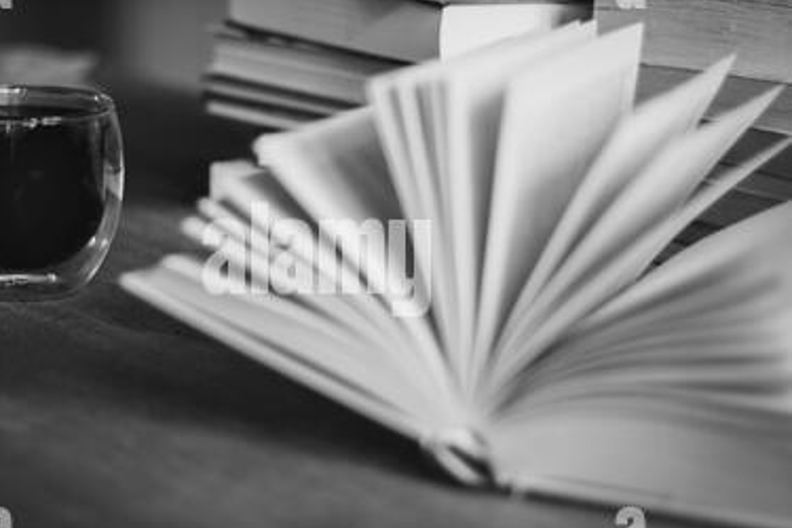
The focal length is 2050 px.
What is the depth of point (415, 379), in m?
0.705
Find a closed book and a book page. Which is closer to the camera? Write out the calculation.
Closed book: pixel (385, 17), depth ≈ 94.9 cm
Book page: pixel (548, 159), depth ≈ 73.7 cm
Compare the depths: 73.7 < 94.9
Answer: book page
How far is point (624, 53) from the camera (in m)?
0.776
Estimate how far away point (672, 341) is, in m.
0.693
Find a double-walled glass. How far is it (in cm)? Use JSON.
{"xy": [22, 186], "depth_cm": 82.8}
